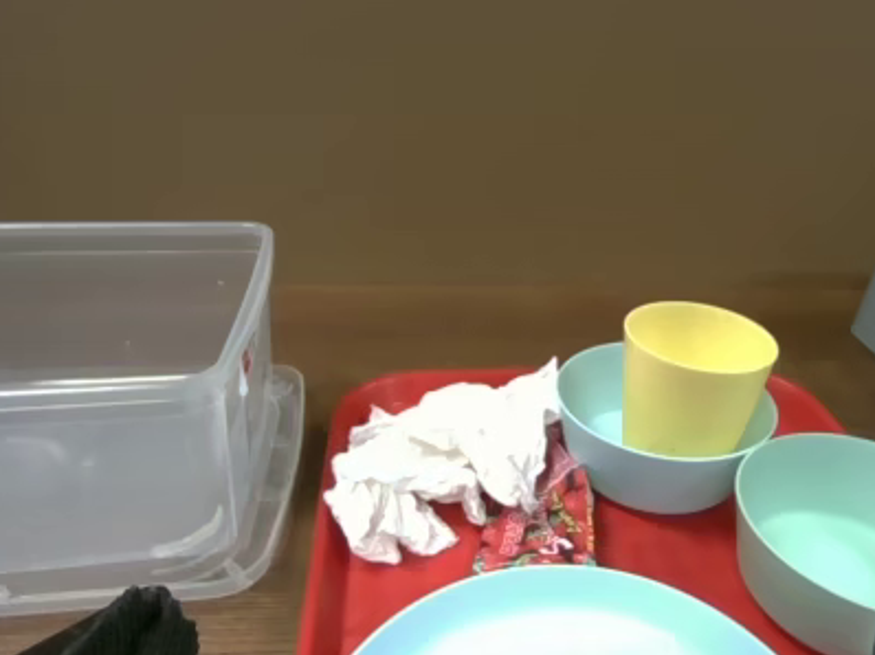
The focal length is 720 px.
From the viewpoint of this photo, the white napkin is 36.5 cm away.
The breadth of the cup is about 6.7 cm.
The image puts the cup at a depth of 33.6 cm.
